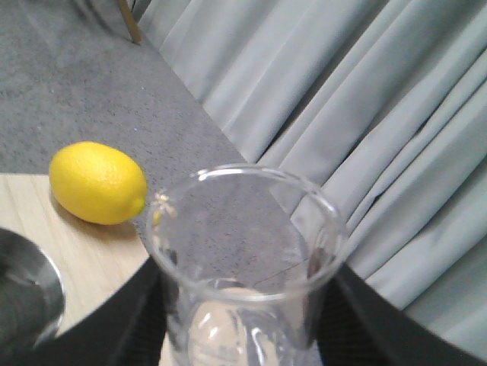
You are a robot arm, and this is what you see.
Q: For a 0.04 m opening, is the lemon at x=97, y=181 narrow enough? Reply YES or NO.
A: NO
